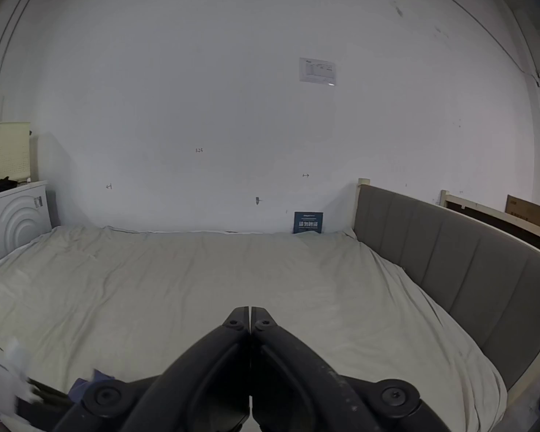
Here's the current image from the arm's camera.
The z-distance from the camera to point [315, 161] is 46 in.
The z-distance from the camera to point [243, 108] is 41 in.
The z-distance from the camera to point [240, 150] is 44 in.
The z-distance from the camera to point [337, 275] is 28 in.
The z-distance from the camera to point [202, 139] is 42 in.
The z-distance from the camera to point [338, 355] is 15 in.
